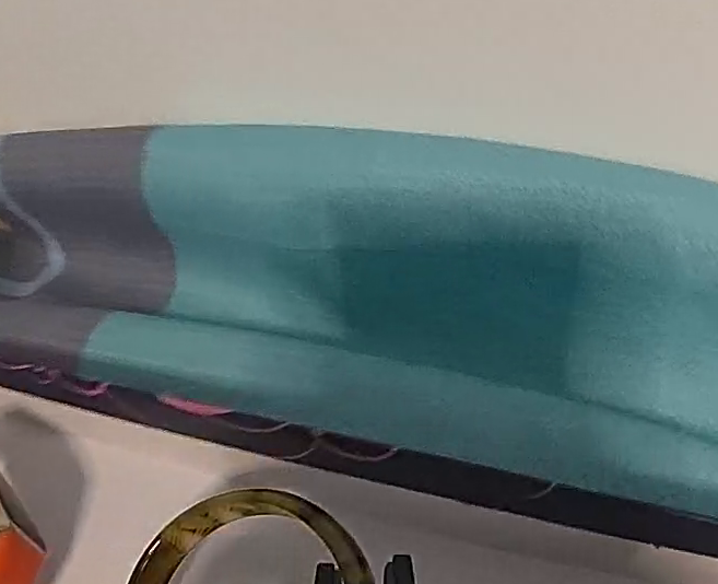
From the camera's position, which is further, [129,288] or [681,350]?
[129,288]

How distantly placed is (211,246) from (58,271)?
93 millimetres

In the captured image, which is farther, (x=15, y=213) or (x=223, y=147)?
(x=15, y=213)

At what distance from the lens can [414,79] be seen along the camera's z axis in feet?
0.610

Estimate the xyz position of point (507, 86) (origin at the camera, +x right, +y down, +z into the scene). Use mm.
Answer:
(40, -58, 176)

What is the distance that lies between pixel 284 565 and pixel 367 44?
0.142 m

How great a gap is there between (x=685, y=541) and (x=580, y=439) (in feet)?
0.150

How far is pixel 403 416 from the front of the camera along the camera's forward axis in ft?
0.550

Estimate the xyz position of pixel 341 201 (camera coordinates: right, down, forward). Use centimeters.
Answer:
(-0.5, -2.7, 20.0)

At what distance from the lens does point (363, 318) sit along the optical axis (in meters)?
0.220

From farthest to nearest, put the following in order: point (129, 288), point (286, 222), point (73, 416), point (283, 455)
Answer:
point (129, 288) > point (286, 222) > point (73, 416) > point (283, 455)

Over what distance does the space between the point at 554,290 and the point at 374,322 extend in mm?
61

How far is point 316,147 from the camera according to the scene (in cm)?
20.3

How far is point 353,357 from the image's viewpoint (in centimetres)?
20.1

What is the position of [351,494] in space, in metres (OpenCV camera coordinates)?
(-0.002, 0.046, 0.147)

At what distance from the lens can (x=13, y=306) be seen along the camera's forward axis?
23.7 centimetres

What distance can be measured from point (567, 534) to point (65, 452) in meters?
0.140

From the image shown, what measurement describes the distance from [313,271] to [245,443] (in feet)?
0.258

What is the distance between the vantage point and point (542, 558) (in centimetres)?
13.6

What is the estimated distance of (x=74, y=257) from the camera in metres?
0.268

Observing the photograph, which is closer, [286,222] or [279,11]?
[279,11]

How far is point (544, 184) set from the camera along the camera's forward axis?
17.8 centimetres

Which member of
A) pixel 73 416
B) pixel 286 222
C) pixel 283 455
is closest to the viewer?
pixel 283 455
